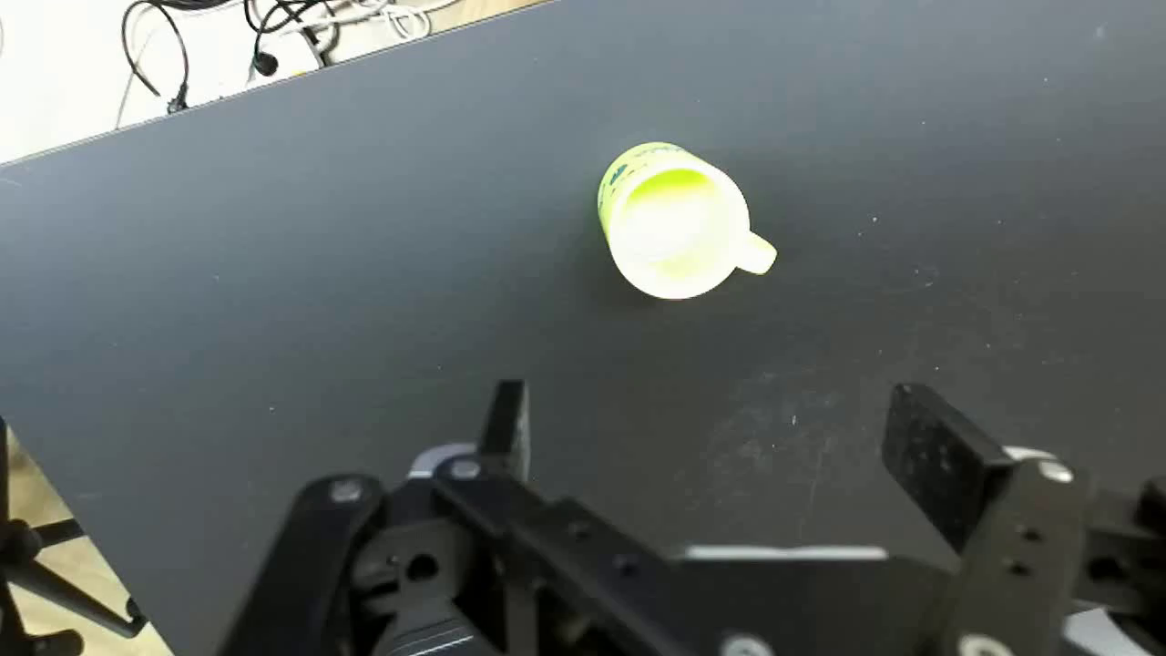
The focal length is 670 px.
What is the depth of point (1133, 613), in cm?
11.3
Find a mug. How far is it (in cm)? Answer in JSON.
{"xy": [675, 223], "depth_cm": 46.5}
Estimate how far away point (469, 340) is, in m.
0.529
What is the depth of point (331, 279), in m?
0.501
